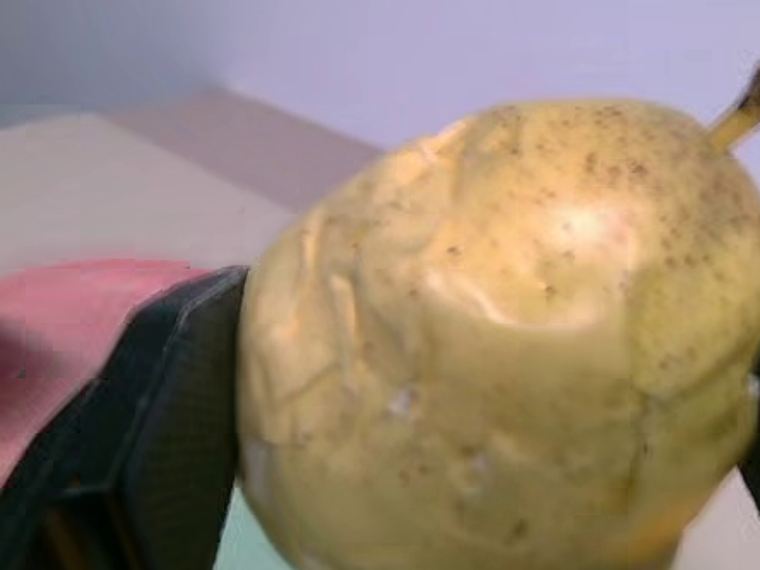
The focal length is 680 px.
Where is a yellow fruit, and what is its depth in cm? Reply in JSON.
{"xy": [502, 343], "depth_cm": 6.2}
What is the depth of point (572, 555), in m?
0.066
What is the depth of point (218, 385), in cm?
7.8
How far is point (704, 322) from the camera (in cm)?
6.6
